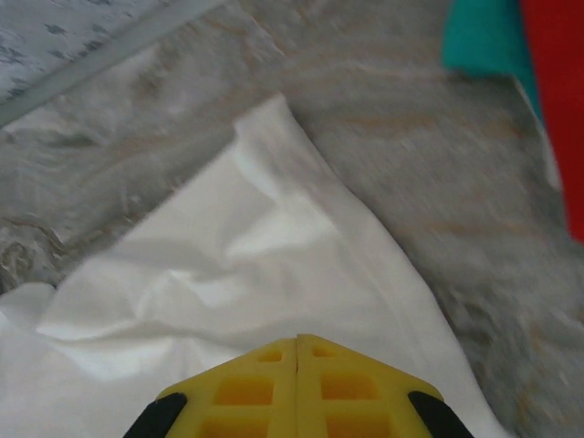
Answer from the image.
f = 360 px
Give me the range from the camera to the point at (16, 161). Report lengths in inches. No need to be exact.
About 13 inches from the camera.
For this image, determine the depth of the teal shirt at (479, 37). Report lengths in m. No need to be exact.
It's about 0.15 meters away.
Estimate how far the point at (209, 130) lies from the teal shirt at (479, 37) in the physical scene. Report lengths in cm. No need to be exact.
They're about 16 centimeters apart.
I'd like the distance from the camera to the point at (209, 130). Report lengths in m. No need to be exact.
Depth: 0.23 meters.
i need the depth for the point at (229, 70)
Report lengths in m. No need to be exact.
Roughly 0.23 meters.
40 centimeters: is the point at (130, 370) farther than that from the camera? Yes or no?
No
